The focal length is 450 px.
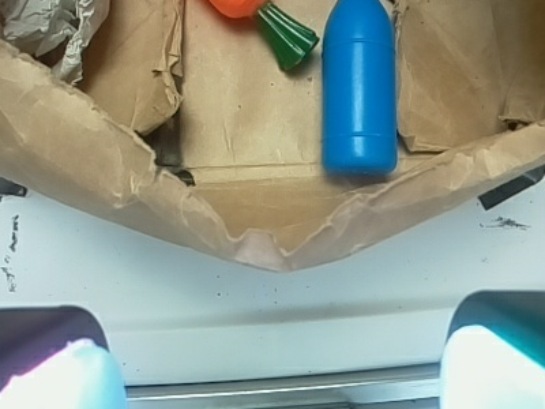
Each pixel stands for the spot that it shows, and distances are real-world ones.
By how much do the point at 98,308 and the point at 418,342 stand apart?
150 millimetres

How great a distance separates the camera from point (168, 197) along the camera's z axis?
3.14 inches

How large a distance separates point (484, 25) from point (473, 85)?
3.2 centimetres

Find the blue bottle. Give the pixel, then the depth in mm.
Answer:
(359, 68), 189 mm

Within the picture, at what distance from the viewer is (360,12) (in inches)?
7.56

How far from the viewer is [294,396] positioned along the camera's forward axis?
20.9cm

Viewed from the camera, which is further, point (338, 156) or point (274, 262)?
point (338, 156)

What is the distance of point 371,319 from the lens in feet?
0.695

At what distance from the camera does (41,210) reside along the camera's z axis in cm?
20.8

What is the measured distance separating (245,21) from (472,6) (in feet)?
0.369

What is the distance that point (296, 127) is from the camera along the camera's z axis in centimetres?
21.0

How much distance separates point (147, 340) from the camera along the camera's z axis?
0.686 ft

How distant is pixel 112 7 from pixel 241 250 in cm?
18.0

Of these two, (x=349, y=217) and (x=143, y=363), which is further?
(x=143, y=363)

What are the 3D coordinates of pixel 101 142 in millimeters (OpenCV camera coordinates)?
(-33, -12, 85)

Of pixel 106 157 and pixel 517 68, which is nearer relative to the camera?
pixel 106 157

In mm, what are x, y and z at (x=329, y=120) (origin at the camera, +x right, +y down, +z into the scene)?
(25, -36, 194)

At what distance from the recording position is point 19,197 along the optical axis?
20.8 cm
